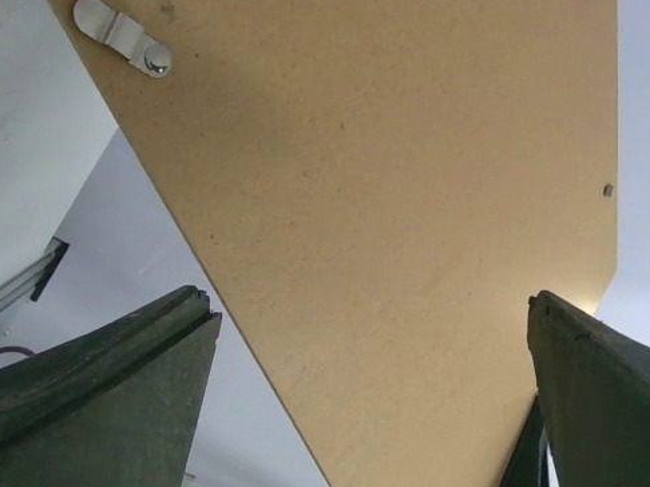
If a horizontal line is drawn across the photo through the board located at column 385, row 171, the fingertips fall below it.
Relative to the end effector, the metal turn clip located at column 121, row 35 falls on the left.
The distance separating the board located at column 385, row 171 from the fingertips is 6.6 cm.
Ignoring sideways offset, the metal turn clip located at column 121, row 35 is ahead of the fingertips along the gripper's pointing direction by 2.4 cm.
